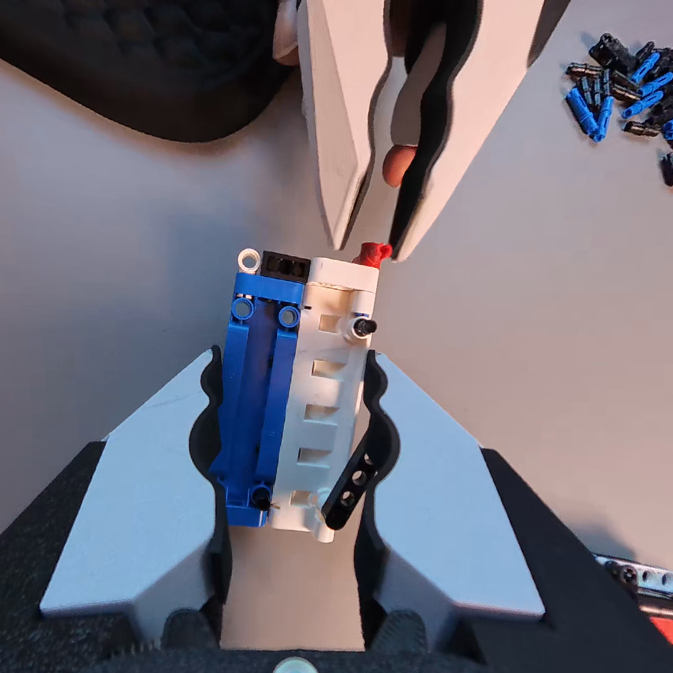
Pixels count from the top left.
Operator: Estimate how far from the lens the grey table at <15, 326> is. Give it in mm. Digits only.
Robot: 152
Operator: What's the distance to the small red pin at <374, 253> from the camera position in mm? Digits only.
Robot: 145
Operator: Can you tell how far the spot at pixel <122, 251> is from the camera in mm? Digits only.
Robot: 170
